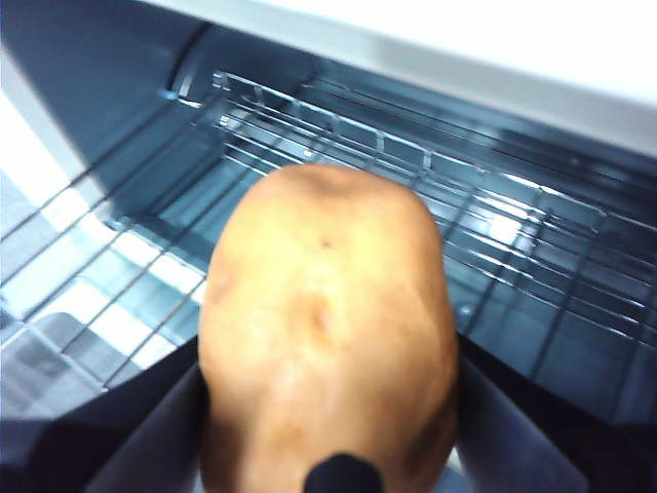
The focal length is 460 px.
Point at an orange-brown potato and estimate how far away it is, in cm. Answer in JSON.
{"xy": [330, 351], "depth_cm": 8.1}
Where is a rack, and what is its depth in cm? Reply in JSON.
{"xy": [552, 290], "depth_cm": 23.6}
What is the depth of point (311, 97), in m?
0.332
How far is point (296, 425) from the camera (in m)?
0.078
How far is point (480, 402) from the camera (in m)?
0.100
